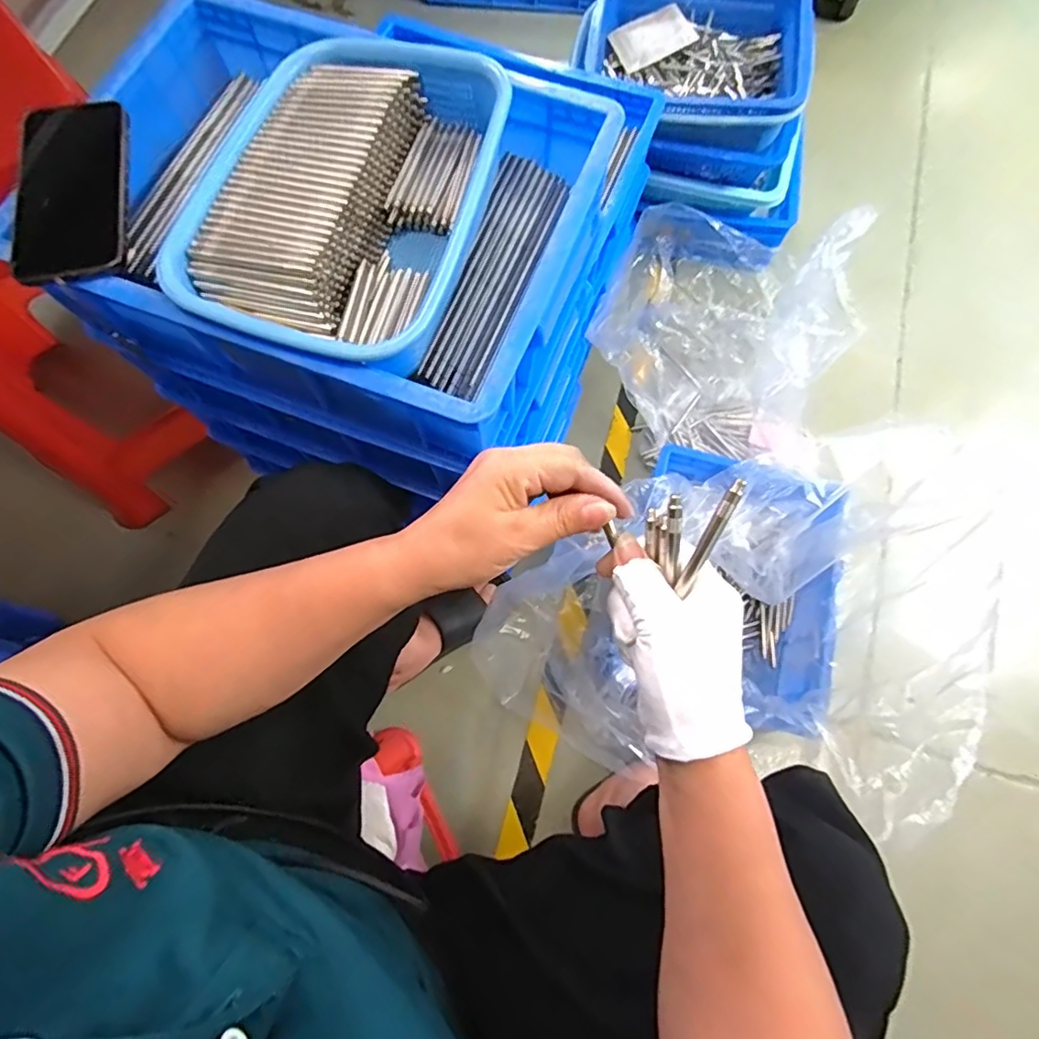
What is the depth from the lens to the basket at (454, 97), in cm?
45.4
